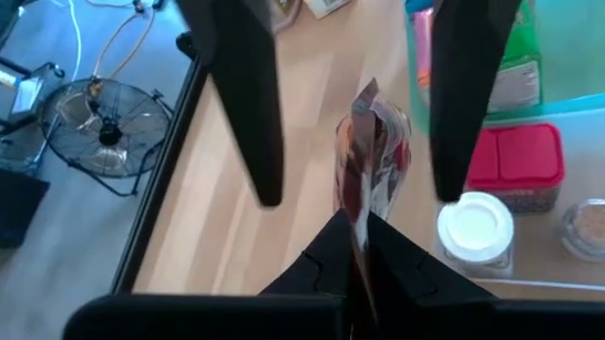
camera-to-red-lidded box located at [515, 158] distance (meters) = 0.247
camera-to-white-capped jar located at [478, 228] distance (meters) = 0.222
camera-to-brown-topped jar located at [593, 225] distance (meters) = 0.230
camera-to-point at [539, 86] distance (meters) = 0.255
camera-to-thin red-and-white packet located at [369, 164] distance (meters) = 0.102
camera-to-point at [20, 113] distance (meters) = 2.854
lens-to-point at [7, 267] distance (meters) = 2.386
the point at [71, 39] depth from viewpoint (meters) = 3.210
